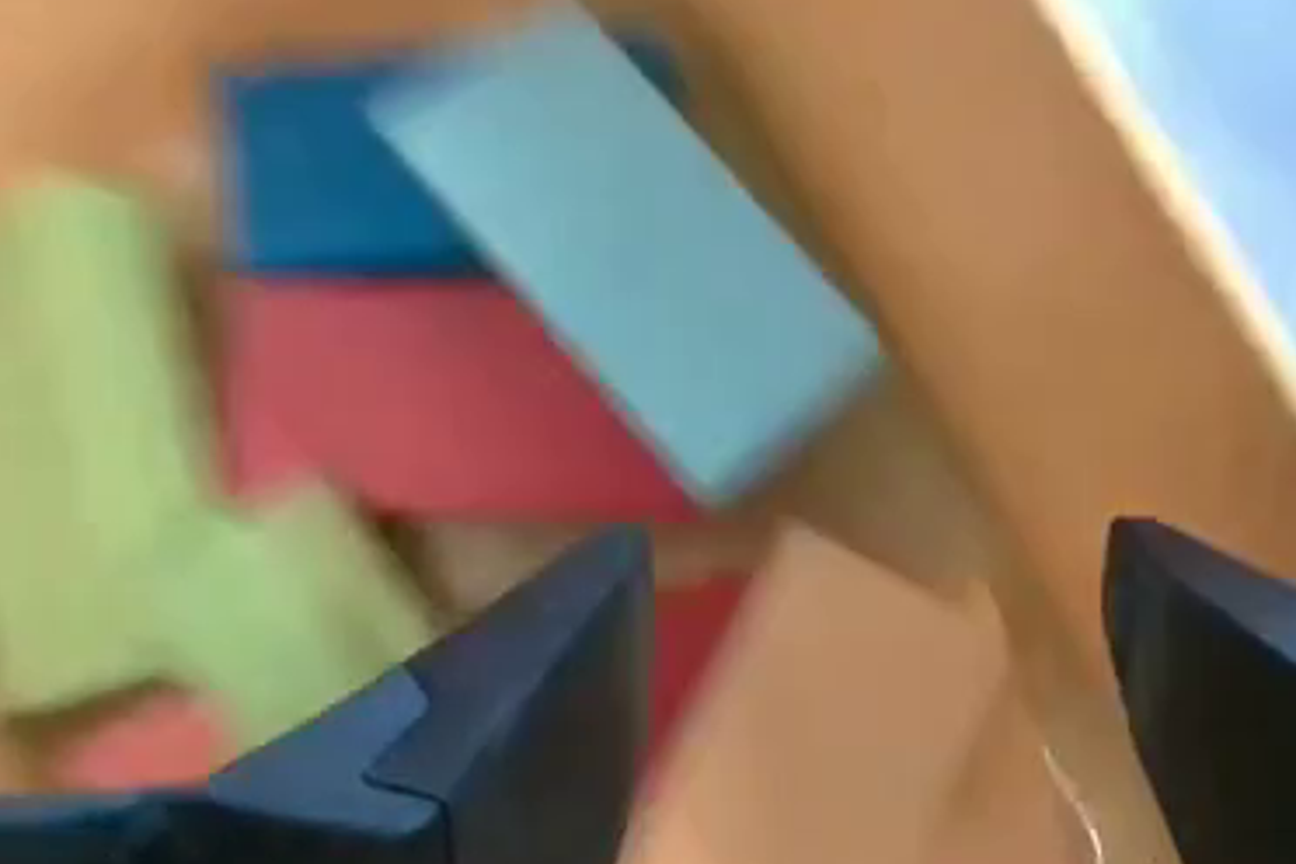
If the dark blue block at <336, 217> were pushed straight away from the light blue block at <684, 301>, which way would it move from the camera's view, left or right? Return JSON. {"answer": "left"}
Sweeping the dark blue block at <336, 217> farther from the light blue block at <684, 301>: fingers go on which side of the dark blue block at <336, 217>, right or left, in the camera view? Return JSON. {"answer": "right"}
